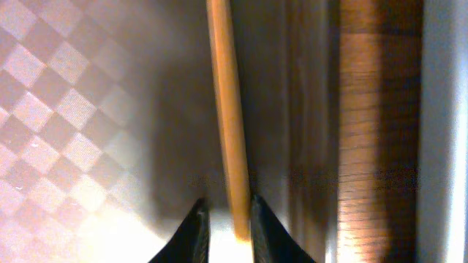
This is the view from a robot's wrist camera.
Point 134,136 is 0 millimeters above the work surface.
